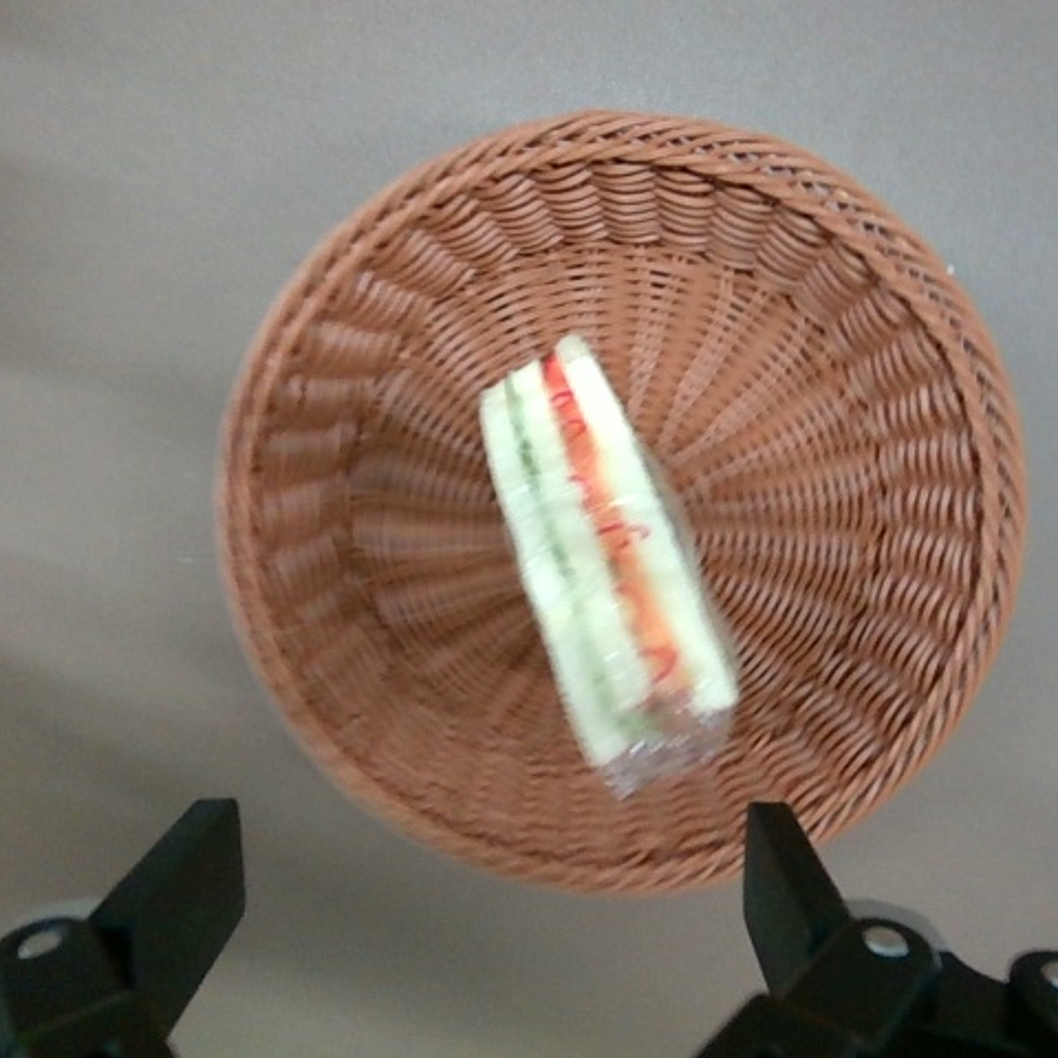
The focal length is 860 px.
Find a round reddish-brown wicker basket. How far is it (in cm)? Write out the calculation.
Pixel: (805, 373)
Edge pixels: (251, 649), (992, 353)
Apparent span = sqrt((992 - 251)**2 + (649 - 353)**2) = 798 px
Real span ~ 28.8 cm
Depth = focal length * real span / apparent span = 860 * 28.8 / 798 = 31.0 cm
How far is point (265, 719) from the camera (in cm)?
39.9
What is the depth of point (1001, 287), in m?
0.334
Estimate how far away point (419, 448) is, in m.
0.351
